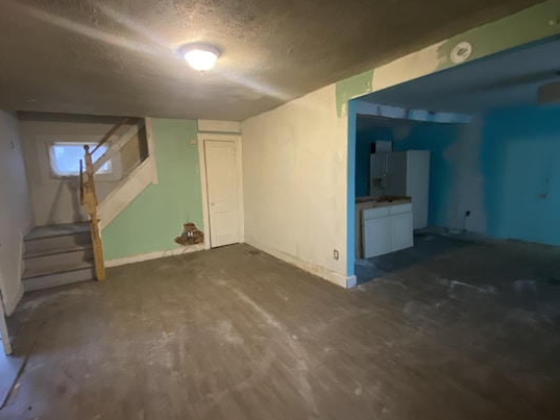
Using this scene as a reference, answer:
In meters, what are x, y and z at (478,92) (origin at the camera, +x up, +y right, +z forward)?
(1.63, 2.71, 3.93)

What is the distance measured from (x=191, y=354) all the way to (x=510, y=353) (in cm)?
244

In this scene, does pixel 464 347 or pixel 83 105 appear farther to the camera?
pixel 83 105

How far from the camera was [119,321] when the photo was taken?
101 inches

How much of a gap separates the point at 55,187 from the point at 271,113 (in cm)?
394

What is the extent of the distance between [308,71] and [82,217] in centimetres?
461

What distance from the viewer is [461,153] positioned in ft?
19.3

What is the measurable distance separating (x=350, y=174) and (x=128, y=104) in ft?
9.78

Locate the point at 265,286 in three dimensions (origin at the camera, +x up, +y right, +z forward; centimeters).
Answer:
(-96, -20, 336)

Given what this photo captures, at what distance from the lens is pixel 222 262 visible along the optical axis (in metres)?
4.27

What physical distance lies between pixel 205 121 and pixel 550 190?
19.7 ft

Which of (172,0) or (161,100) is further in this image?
(161,100)

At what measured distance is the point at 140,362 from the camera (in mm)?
2015

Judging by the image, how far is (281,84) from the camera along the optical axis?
2971 mm

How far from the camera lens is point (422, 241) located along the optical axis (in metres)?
5.23

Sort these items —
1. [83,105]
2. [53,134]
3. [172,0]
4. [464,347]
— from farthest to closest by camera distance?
[53,134], [83,105], [464,347], [172,0]

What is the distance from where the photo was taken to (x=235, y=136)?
503 cm

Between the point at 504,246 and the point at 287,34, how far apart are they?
516 centimetres

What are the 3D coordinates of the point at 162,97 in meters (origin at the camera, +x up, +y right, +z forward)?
(1.37, -1.45, 3.16)

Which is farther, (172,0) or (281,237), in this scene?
(281,237)

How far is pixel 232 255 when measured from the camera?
458 cm

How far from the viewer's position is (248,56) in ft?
7.08

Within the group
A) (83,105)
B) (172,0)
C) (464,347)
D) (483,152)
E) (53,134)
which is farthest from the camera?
(483,152)
